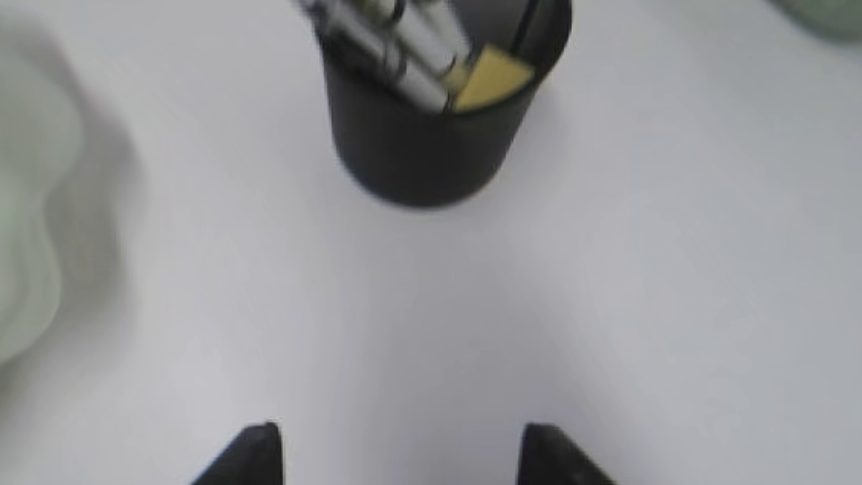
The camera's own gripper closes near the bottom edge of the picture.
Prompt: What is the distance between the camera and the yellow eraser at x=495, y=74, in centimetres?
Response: 25.5

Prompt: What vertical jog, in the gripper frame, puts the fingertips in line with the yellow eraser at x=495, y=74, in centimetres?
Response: 4.6 up

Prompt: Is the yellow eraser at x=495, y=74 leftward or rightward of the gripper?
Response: right

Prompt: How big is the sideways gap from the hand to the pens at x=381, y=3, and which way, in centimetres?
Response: 0.4 left

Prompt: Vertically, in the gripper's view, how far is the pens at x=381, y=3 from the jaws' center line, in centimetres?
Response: 6.8 up

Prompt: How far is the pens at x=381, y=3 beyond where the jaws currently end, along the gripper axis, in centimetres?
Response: 15.3

